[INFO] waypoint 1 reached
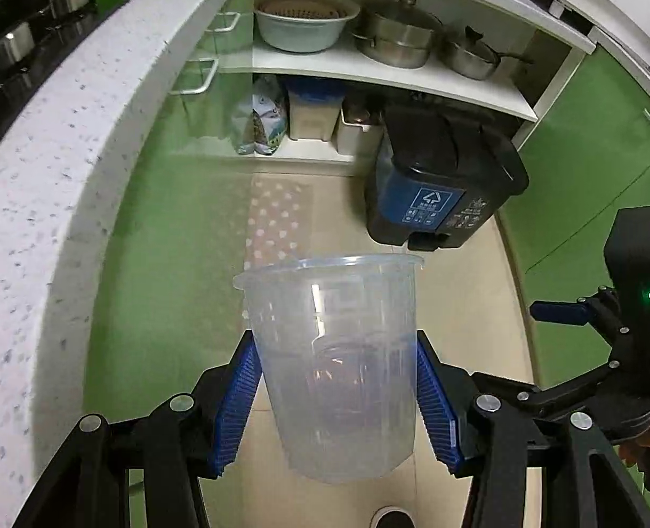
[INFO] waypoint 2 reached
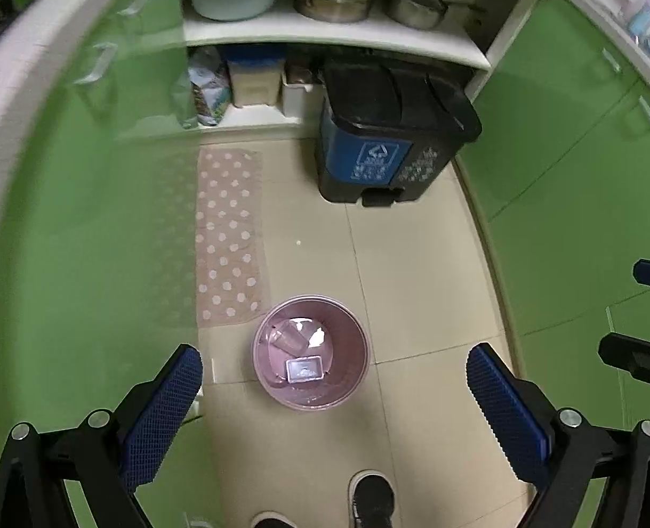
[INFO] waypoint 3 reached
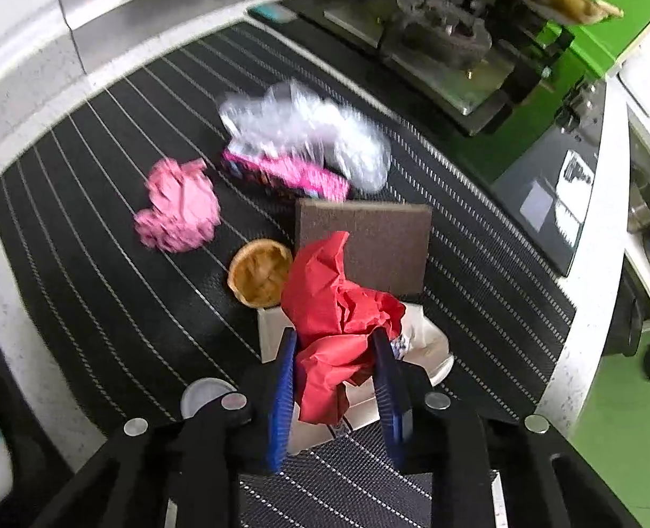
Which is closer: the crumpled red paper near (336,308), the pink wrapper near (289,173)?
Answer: The crumpled red paper.
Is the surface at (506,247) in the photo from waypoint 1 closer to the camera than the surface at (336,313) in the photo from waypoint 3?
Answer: No.
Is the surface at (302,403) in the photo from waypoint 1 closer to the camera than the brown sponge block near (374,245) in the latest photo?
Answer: Yes.
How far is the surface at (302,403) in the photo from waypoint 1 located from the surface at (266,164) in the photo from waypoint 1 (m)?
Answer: Approx. 1.068 m.
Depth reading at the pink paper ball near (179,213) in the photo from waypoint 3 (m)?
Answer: Approx. 0.149 m.
